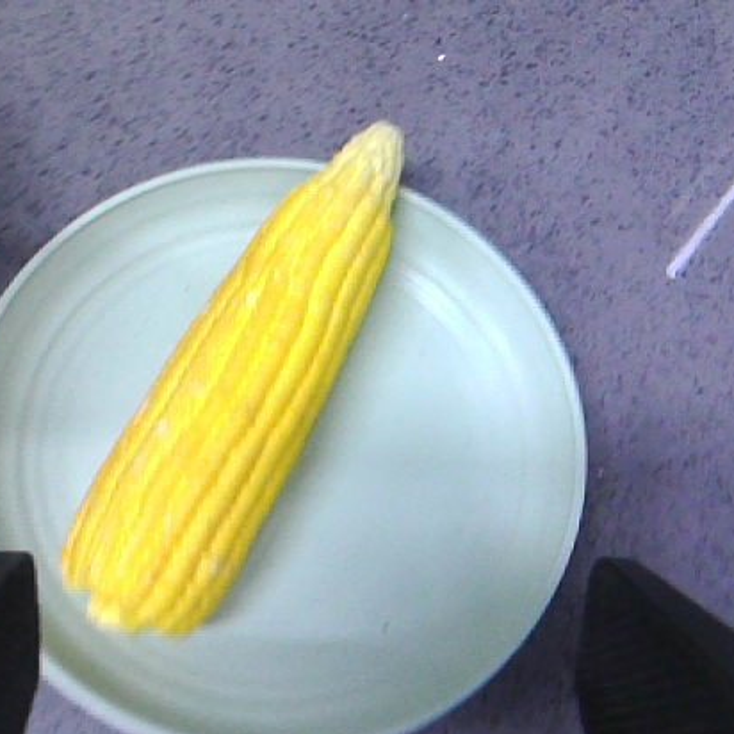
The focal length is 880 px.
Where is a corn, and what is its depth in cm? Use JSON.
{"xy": [182, 494], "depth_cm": 24.8}
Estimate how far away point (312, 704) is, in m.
0.267
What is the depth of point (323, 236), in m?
0.272
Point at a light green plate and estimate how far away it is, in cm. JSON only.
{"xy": [412, 551], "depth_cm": 28.9}
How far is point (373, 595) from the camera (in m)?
0.284
